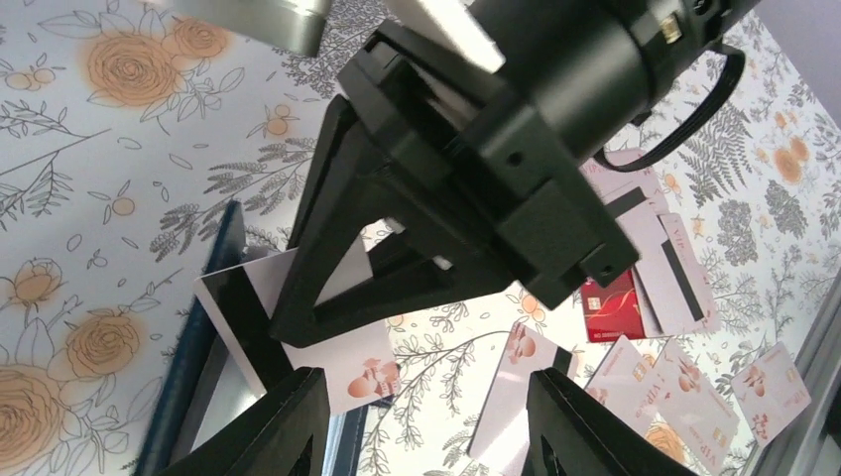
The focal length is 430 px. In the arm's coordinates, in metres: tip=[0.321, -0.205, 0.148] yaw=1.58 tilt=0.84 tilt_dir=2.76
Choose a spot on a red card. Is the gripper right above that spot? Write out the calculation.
Red card: at (611, 306)
Spot straight below the gripper: (347, 386)
Error right in the picture: about 0.200 m
Error up in the picture: about 0.050 m
Picture right, in the arm's axes = (cos(yaw), sin(yaw)) = (cos(1.58), sin(1.58)) = (-0.009, 1.000)
Picture up, in the arm's axes = (-sin(yaw), cos(yaw)) = (-1.000, -0.009)
Move = error right * picture right + error up * picture up = 0.200 * (-0.009, 1.000) + 0.050 * (-1.000, -0.009) = (-0.052, 0.200) m
Goal = tip + move = (0.321, -0.205) + (-0.052, 0.200) = (0.269, -0.005) m
Distance to move = sqrt((-0.052)^2 + 0.200^2) = 0.207 m
Lined up (within 0.02 m)? 0.207 >= 0.02, so no
